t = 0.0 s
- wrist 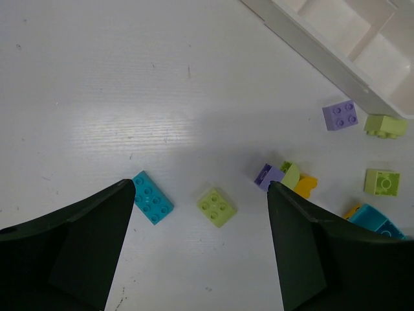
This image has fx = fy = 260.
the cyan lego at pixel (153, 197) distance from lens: 31.9 centimeters
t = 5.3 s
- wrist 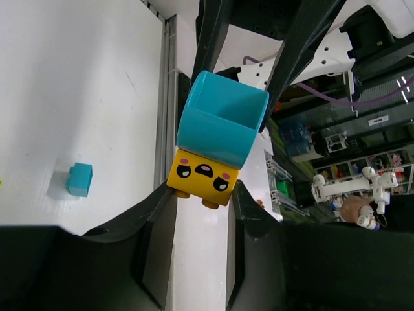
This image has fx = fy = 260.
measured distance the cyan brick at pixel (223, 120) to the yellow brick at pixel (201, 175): 3.2 centimeters
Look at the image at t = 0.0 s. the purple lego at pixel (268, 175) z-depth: 30.9 centimeters
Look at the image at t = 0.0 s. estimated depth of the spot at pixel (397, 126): 30.7 centimeters
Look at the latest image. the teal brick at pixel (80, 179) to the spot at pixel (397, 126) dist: 529.3 centimeters
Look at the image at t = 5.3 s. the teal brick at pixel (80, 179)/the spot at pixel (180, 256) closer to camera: The teal brick at pixel (80, 179)
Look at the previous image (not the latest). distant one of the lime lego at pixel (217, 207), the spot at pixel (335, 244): The lime lego at pixel (217, 207)
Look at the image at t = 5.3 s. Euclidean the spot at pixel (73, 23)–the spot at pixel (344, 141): 476.6 centimeters
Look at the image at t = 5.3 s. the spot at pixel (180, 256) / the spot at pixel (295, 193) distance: 77.6 centimeters
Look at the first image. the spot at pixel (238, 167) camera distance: 33.7 centimeters
